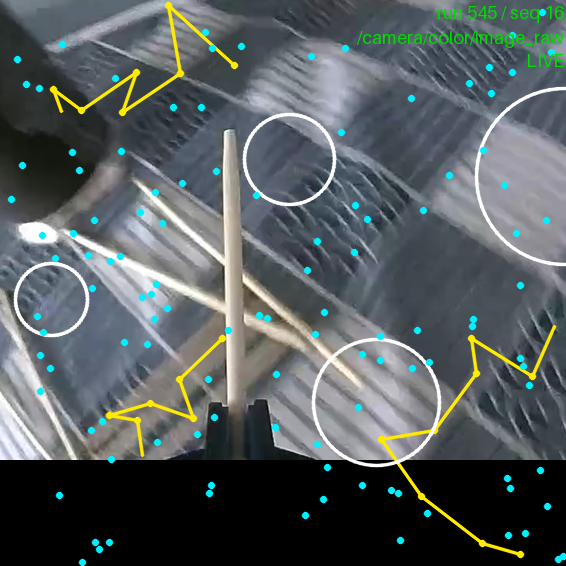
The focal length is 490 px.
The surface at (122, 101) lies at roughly 377 mm from the camera.
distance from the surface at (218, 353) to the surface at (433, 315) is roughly 110 mm
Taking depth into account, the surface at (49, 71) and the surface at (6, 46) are 40 mm apart.
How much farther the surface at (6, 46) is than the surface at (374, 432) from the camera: 33 mm.
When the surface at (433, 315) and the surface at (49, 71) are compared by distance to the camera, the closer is the surface at (433, 315).
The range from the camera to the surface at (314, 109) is 309 mm.
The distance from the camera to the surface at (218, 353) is 245 mm.
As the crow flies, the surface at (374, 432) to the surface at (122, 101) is 312 mm.
